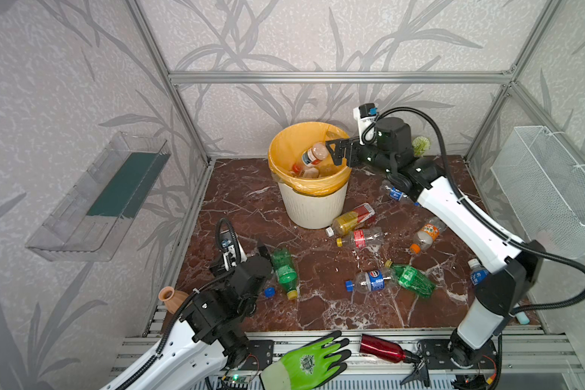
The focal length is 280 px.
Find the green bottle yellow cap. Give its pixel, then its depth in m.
(282, 257), 0.876 m
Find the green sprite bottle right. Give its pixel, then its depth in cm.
(413, 280), 88.0 cm
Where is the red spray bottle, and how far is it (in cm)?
(384, 350), 72.0 cm
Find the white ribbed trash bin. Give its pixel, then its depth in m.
(306, 211), 0.903 m
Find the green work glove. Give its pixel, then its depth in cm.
(318, 360), 73.0 cm
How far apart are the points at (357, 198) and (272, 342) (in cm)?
56.9
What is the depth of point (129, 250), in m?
0.81
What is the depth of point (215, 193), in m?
1.11
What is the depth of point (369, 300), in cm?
84.7
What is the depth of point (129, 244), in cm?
80.7
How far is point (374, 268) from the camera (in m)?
0.91
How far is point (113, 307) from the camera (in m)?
0.74
